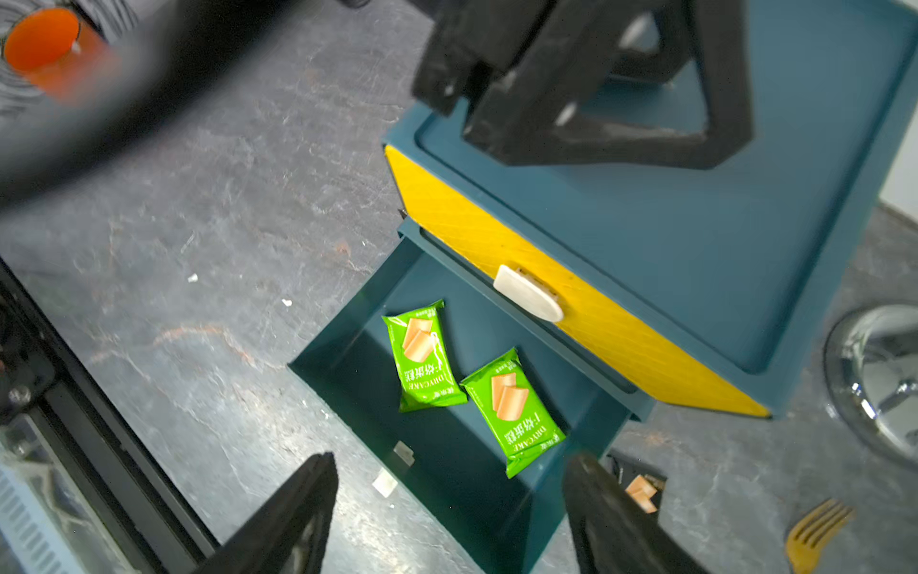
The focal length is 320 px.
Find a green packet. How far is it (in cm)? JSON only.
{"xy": [498, 387], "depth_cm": 29.2}
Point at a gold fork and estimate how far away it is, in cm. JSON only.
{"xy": [820, 524], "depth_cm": 29.2}
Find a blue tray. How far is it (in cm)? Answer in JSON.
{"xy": [718, 252], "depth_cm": 12.9}
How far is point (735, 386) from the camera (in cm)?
11.5
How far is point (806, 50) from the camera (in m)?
0.15
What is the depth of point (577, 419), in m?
0.30
